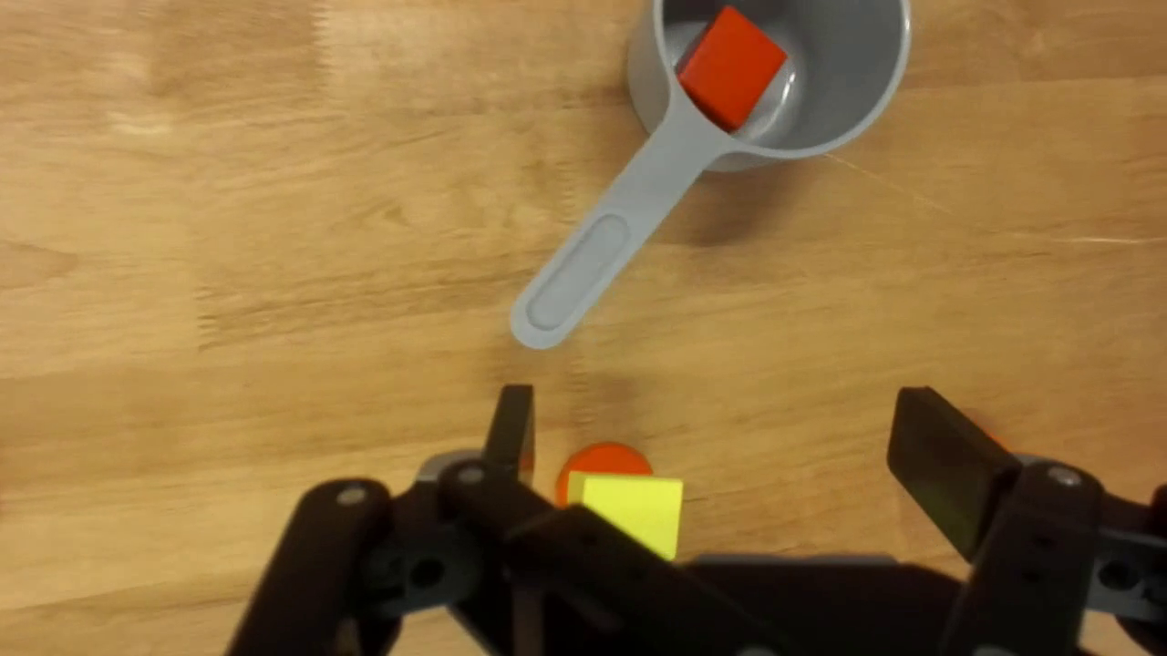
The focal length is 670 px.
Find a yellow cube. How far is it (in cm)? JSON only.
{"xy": [634, 510], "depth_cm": 22.2}
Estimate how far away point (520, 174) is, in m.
0.250
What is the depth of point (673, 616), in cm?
7.5
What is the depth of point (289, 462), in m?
0.238
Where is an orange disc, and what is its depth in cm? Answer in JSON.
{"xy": [610, 456], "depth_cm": 25.1}
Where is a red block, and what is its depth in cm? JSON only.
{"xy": [732, 67], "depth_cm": 22.5}
